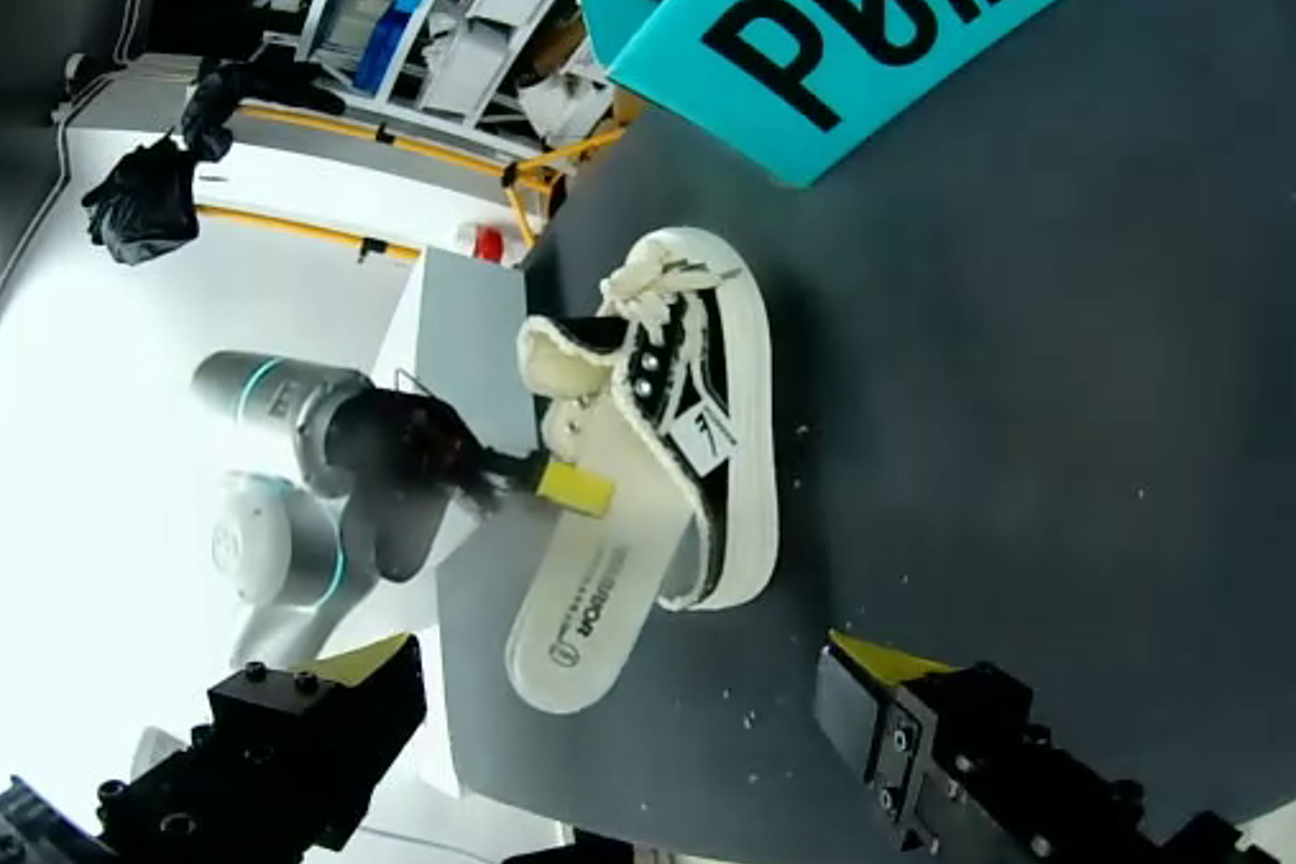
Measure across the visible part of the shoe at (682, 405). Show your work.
Real span ≈ 18.5 cm
Endpoints: (600, 290), (777, 538)
Apparent span = √((777 − 600)² + (538 − 290)²) = 305 px
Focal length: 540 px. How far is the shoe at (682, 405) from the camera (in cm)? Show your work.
Distance from the camera = focal length × real span ÷ apparent span = 540 × 18.5 ÷ 305 = 32.8 cm
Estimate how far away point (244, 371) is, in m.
0.349
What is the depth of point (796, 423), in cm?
30.2
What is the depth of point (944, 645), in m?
0.207
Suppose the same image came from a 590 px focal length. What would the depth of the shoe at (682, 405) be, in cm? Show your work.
Distance from the camera = focal length × real span ÷ apparent span = 590 × 18.5 ÷ 305 = 35.8 cm
